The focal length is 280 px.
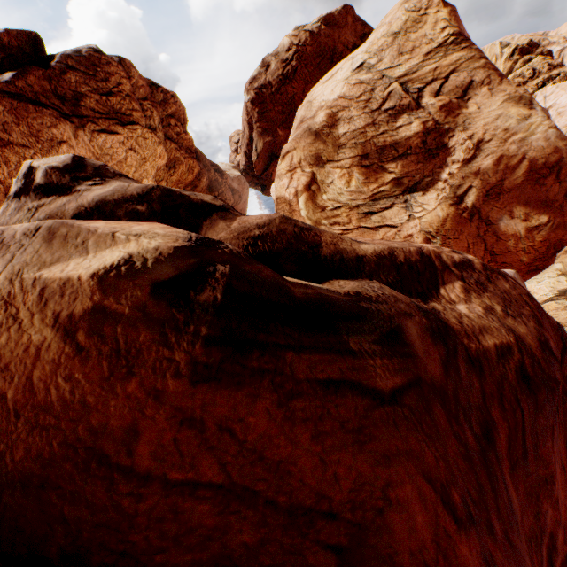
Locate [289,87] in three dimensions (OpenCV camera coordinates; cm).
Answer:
(88, -3007, 4344)

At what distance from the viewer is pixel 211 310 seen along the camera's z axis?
90.4 inches

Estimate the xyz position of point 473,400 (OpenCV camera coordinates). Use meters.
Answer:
(2.94, 1.80, 4.38)

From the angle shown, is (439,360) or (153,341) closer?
(153,341)

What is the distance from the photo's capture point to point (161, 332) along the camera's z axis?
2297 millimetres

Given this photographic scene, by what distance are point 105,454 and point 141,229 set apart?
2117 millimetres

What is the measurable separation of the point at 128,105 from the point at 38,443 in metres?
29.5

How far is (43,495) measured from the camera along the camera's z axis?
2.08 m

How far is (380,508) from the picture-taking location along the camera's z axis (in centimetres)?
242

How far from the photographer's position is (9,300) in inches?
96.1

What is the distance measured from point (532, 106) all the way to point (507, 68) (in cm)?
5713

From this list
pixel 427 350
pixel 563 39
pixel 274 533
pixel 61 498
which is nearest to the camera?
pixel 61 498

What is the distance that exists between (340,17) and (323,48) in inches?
234

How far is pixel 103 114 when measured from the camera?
2302cm

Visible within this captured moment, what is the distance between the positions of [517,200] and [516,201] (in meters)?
0.12

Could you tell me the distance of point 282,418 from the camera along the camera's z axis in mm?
2309

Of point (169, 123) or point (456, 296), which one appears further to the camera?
point (169, 123)

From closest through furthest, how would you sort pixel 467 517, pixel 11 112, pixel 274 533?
pixel 274 533 < pixel 467 517 < pixel 11 112

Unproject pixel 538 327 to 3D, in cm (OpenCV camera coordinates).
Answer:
(544, 94, 605)

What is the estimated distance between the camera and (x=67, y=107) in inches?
863

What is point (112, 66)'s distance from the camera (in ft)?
77.3

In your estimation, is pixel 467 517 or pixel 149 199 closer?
pixel 467 517

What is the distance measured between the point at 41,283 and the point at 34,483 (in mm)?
1544
